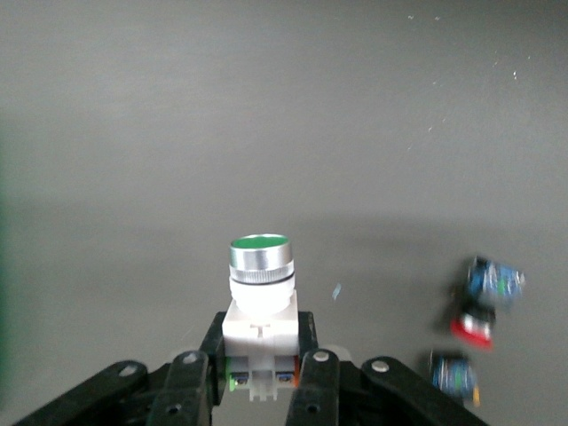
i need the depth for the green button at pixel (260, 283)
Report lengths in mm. 140
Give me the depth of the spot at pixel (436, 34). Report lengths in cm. 29.8
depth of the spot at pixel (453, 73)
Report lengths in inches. 12.0
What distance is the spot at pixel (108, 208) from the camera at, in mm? 331
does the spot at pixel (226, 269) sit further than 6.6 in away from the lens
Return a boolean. true
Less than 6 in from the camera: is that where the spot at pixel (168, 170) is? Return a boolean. false
